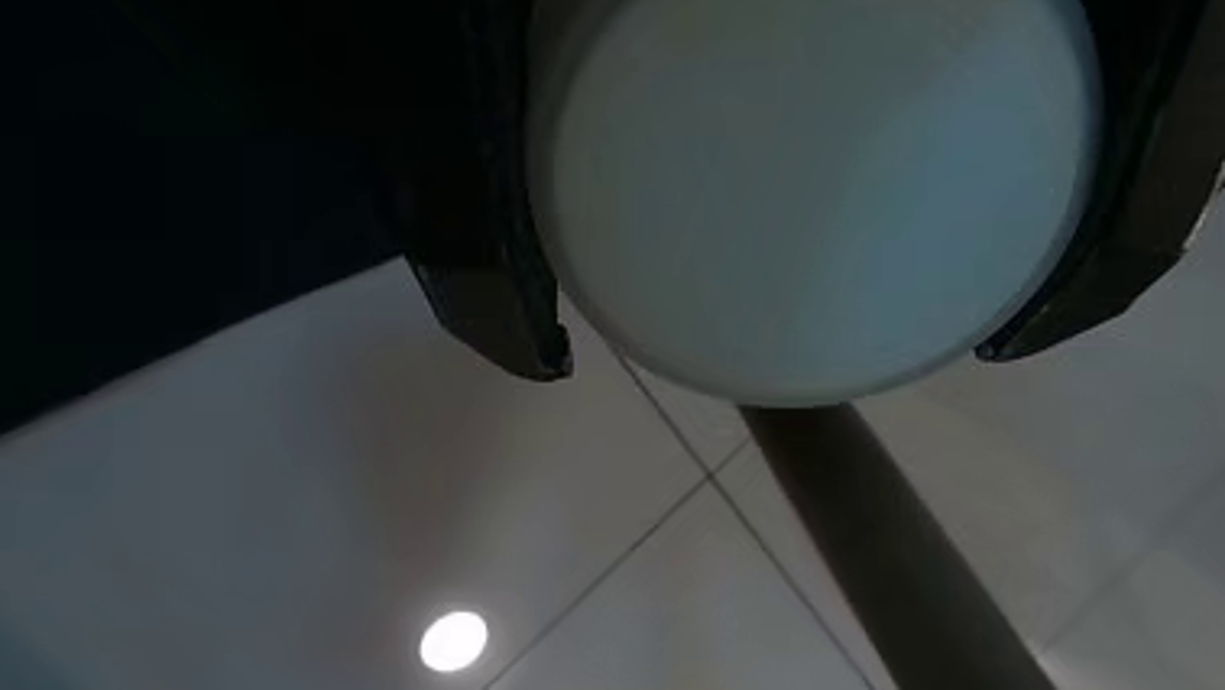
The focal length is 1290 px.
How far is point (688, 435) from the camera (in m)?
1.003
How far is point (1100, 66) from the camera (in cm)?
7.7
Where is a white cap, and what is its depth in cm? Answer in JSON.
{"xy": [811, 115], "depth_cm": 7.3}
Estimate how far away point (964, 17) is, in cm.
7.0
